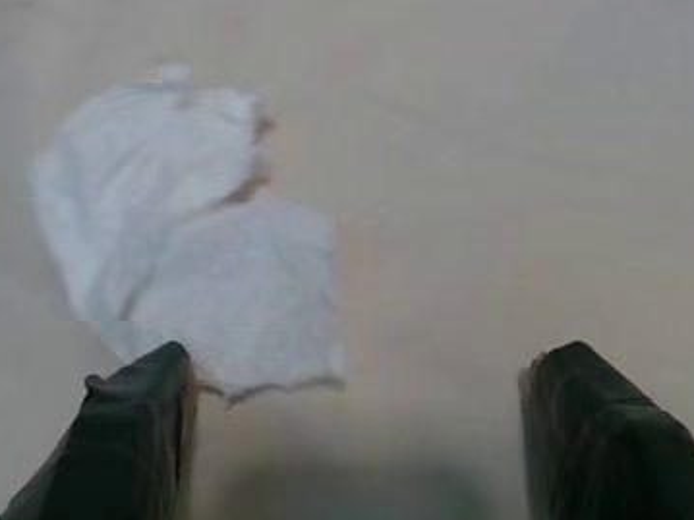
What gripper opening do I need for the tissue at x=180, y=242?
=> 1.5 in
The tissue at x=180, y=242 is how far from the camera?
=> 4.7 in
